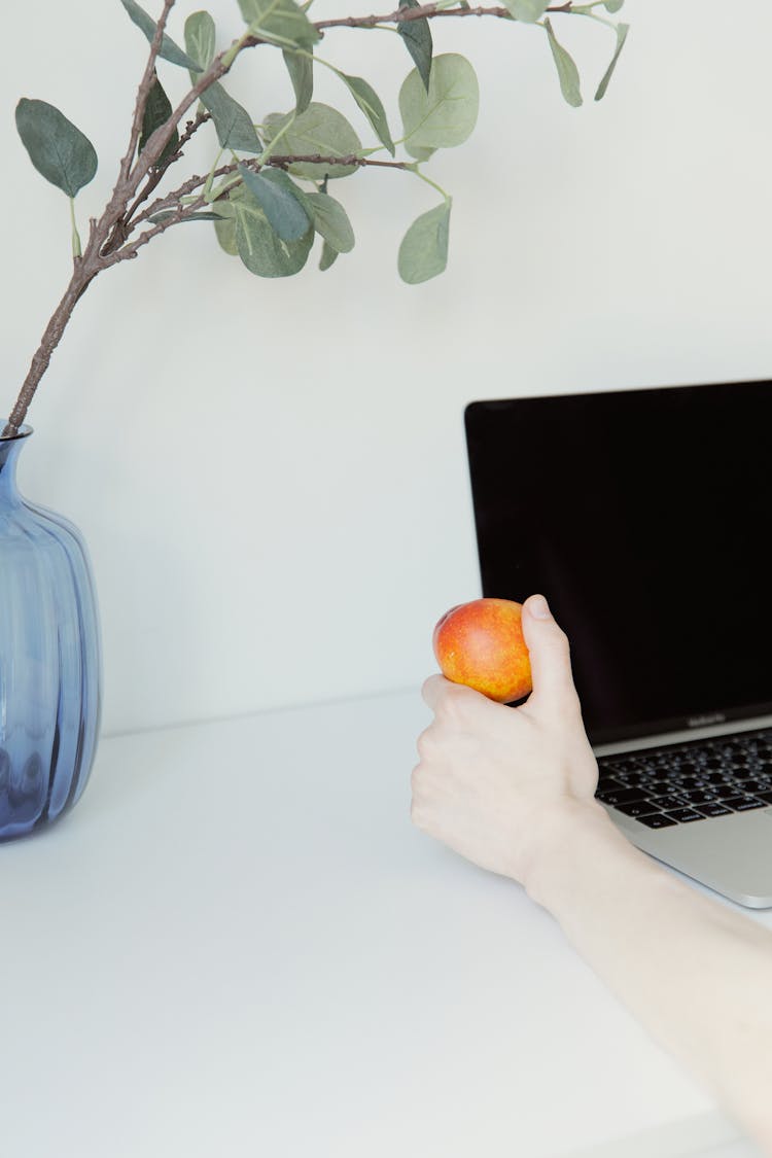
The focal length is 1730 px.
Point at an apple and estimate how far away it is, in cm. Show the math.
Location: (485, 648)
Endpoints: (454, 607), (521, 698)
Size in the image = √((521 − 454)² + (698 − 607)²) = 113 px
Real size ≈ 6.0 cm
Distance = focal length × real size ÷ size in the image = 1730 × 6.0 ÷ 113 = 91.9 cm
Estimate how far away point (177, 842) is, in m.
0.940
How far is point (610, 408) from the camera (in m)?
1.073
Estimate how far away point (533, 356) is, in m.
1.191
